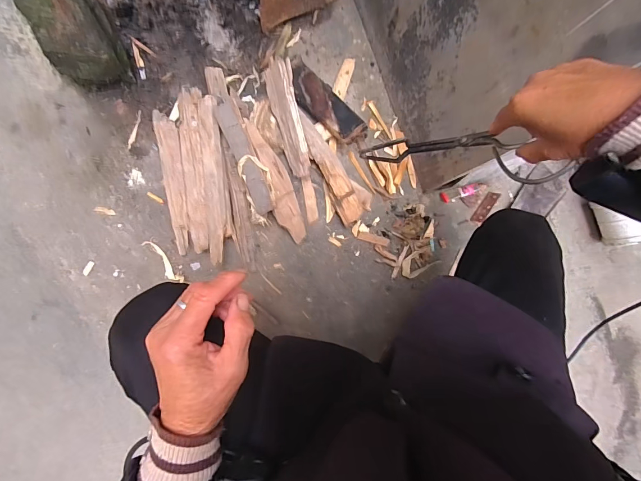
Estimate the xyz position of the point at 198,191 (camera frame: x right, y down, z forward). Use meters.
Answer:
(-0.209, -0.083, 0.597)

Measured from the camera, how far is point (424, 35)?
0.523 m

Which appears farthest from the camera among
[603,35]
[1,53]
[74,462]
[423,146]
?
[1,53]

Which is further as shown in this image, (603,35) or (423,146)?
(423,146)

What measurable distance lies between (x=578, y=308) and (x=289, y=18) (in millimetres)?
839

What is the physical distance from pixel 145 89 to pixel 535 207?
0.797 m

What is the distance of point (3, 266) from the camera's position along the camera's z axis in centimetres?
58.2

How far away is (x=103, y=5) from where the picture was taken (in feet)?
2.069

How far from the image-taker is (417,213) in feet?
2.182

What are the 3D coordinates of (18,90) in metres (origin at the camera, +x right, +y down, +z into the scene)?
(-0.532, -0.264, 0.616)

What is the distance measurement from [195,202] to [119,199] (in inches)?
5.97

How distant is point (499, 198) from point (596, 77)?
49.9 cm

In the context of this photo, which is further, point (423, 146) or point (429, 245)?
point (429, 245)

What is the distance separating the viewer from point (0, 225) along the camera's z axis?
0.588m

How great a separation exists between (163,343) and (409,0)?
0.576 metres

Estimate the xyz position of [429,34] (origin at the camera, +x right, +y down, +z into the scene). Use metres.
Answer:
(0.160, -0.302, 0.512)

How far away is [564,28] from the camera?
329 millimetres

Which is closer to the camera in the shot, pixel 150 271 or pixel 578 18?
pixel 578 18

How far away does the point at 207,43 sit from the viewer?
2.164ft

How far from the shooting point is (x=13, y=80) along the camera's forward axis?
2.024ft

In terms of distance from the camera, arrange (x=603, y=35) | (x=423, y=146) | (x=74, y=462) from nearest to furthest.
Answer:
(x=603, y=35) → (x=423, y=146) → (x=74, y=462)

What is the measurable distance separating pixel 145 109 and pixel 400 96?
1.547 feet

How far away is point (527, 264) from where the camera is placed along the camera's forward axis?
448mm
